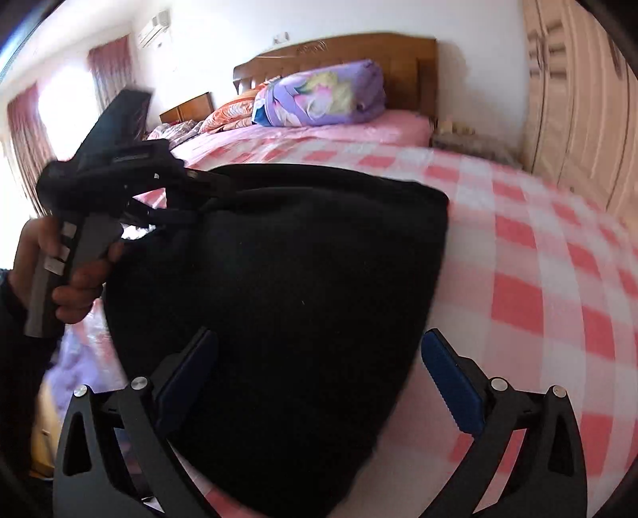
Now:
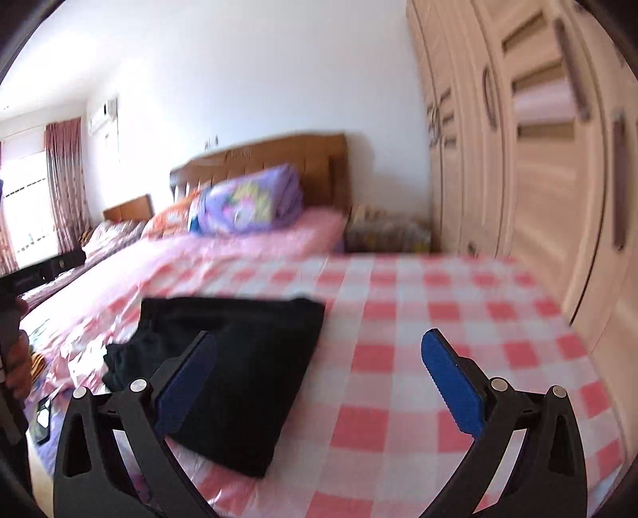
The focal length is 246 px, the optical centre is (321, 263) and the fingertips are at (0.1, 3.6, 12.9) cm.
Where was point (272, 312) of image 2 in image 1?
[374, 195]
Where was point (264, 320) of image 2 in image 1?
[361, 205]
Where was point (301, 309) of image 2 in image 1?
[420, 197]
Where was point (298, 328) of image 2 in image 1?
[419, 225]
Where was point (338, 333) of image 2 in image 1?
[467, 248]
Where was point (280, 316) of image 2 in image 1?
[386, 203]
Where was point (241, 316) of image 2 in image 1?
[322, 196]
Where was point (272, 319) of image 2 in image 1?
[374, 204]
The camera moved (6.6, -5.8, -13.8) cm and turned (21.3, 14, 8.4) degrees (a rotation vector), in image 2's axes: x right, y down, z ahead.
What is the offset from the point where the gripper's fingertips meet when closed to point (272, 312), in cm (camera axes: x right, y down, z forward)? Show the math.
In image 1: (374, 195)
Lens distortion: small
Without the rotation = (374, 195) rotated by (-21.3, -14, -8.4) degrees = (309, 286)
Shift in x = 309 - 272 = 37 px
Pixels from centre = 309 - 321 = -12 px
Depth = (focal length · move right - pixels from centre · move ahead) / shift = (246 · 6.6 - (-12) · (-13.8)) / 37 = (1623.6 - 165.6) / 37 = 1458 / 37 = 39.4 cm
Right of the camera ≈ -7.9 cm
Down from the camera ≈ 8.1 cm
Offset = (right, down, depth) - fingertips = (-7.9, 8.1, 39.4) - (0.1, 3.6, 12.9) = (-8.0, 4.5, 26.5) cm
Would closing now pinch that exact spot? no
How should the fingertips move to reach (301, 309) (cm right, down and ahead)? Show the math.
In image 1: (420, 197)
Lens distortion: too large to triangulate
Depth by eye ≈ 38.8 cm
Right of the camera ≈ -3.1 cm
Down from the camera ≈ 7.4 cm
Offset = (right, down, depth) - fingertips = (-3.1, 7.4, 38.8) - (0.1, 3.6, 12.9) = (-3.2, 3.8, 25.9) cm
Would closing now pinch that exact spot? no
